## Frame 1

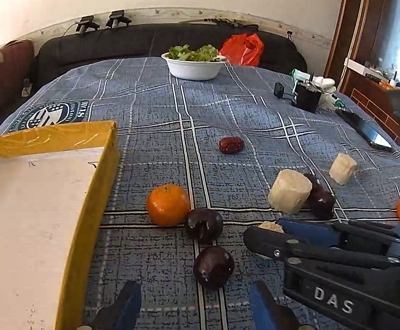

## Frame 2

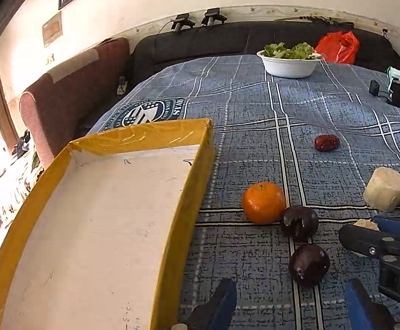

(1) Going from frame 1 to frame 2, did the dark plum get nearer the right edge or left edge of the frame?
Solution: Right edge
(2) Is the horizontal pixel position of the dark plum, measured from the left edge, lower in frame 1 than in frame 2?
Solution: Yes
